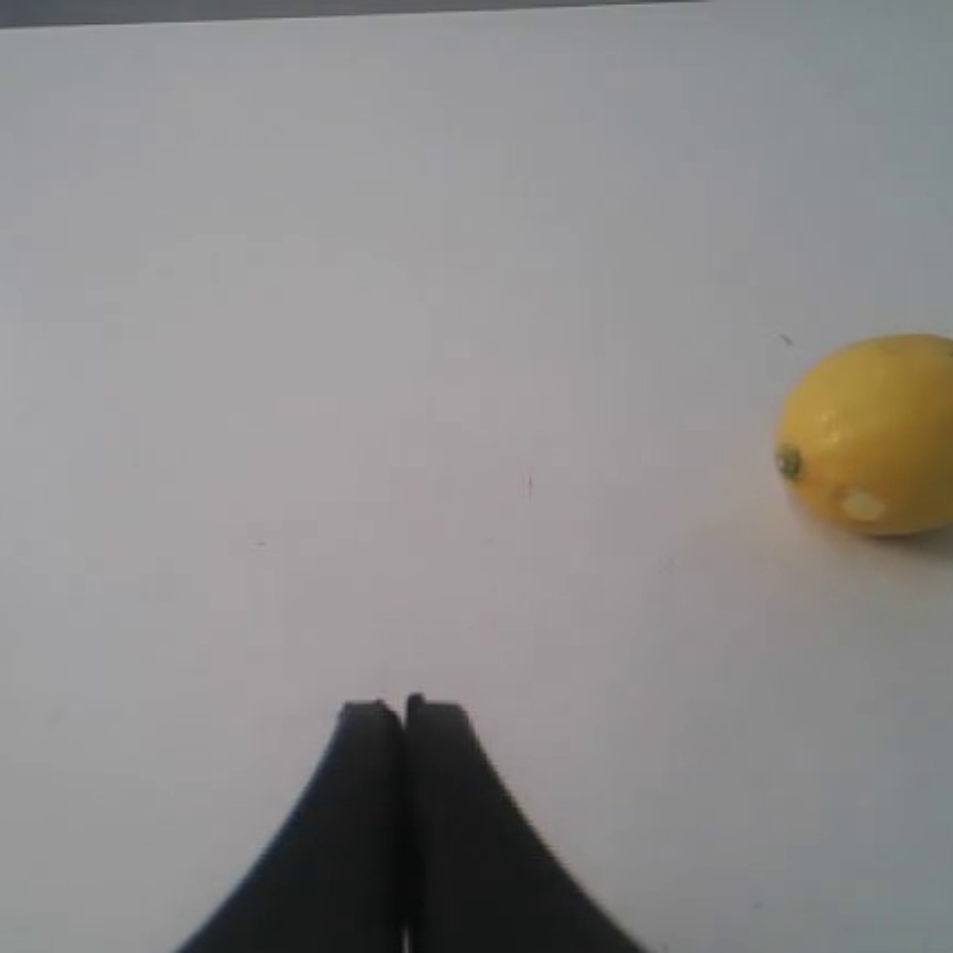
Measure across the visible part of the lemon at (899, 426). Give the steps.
Actual span ≈ 5.5 cm
Edge pixels: (899, 335), (899, 537)
Apparent span = 537 - 335 = 202 px
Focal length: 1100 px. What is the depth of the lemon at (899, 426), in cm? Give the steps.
Depth = focal length × actual span / apparent span = 1100 × 5.5 / 202 = 30.0 cm
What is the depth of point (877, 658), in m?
0.289
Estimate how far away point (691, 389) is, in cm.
37.6
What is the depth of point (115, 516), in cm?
33.8
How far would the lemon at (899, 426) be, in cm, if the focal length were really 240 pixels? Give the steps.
Depth = focal length × actual span / apparent span = 240 × 5.5 / 202 = 6.5 cm
